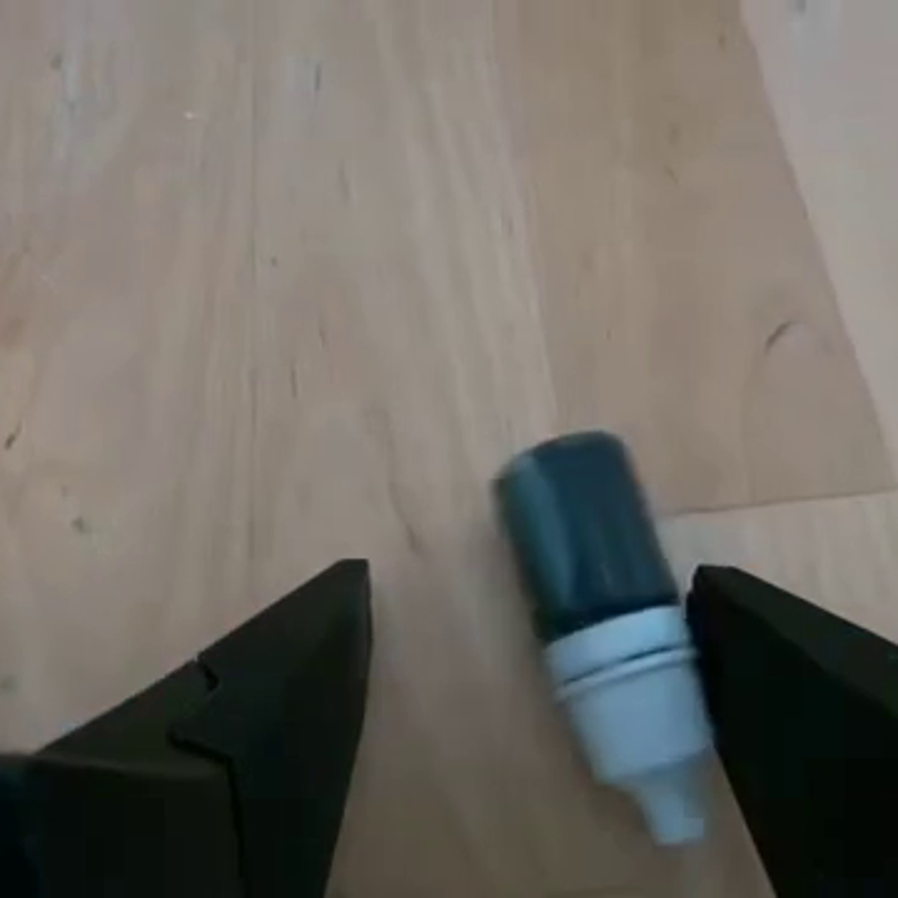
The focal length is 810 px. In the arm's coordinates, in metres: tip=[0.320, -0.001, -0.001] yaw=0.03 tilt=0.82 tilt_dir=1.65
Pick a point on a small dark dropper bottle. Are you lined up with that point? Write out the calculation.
Small dark dropper bottle: pixel (597, 609)
Where the gripper would land, going straight down: (525, 590)
Error right in the image ≈ 0.008 m
Error up in the image ≈ -0.006 m
Image right, in the arm's axes = (cos(yaw), sin(yaw)) = (cos(0.03), sin(0.03)) = (1.000, 0.030)
Image up, in the arm's axes = (-sin(yaw), cos(yaw)) = (-0.030, 1.000)
Move = error right · image right + error up · image up = 0.008 · (1.000, 0.030) + (-0.006) · (-0.030, 1.000) = (0.008, -0.006) m
Goal = tip + move = (0.320, -0.001) + (0.008, -0.006) = (0.328, -0.007) m
Distance to move = √(0.008² + (-0.006)²) = 0.010 m
Lined up (within 0.02 m)? 0.010 < 0.02, so yes
